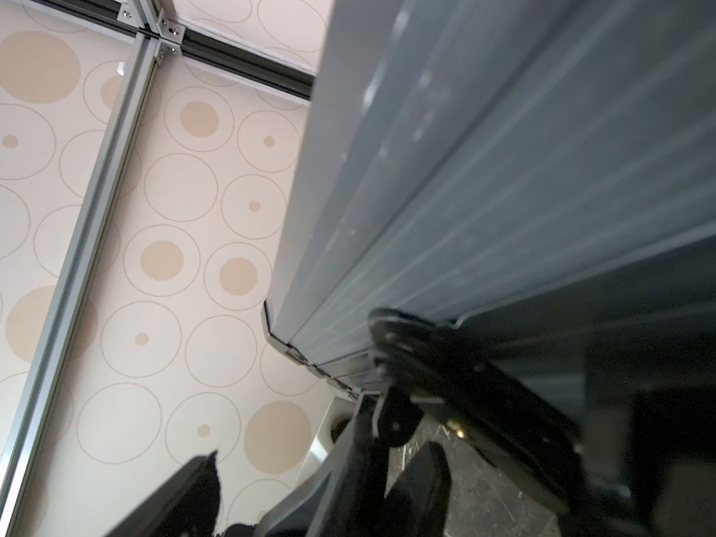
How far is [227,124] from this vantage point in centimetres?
64.8

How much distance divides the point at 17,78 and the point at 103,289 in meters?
0.31

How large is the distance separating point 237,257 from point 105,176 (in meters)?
0.21

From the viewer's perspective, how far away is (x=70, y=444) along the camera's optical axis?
0.56 m

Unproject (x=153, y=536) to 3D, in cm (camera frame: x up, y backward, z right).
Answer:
(-4.6, -7.4, -3.8)

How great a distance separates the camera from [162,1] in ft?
1.87

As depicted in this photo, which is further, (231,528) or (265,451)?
(265,451)

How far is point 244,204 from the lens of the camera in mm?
643

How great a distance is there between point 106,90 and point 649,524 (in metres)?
0.76

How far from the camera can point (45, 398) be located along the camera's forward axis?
0.53 m

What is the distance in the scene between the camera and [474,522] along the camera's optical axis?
0.26 m

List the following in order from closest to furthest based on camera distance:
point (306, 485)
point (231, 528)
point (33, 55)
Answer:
1. point (306, 485)
2. point (231, 528)
3. point (33, 55)

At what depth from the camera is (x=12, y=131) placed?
570mm

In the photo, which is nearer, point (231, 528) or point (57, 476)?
point (231, 528)

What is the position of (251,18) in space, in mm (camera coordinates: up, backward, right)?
(351, -567, -158)

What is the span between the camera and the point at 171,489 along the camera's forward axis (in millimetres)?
83

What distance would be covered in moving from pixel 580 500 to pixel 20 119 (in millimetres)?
768

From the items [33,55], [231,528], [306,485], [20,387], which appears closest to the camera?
[306,485]

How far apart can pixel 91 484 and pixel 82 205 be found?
1.214ft

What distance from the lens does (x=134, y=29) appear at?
0.60 m

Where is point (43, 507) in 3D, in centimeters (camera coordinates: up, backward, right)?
(-29.8, -54.3, -41.9)

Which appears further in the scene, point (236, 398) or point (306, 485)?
point (236, 398)

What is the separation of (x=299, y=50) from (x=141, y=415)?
577mm
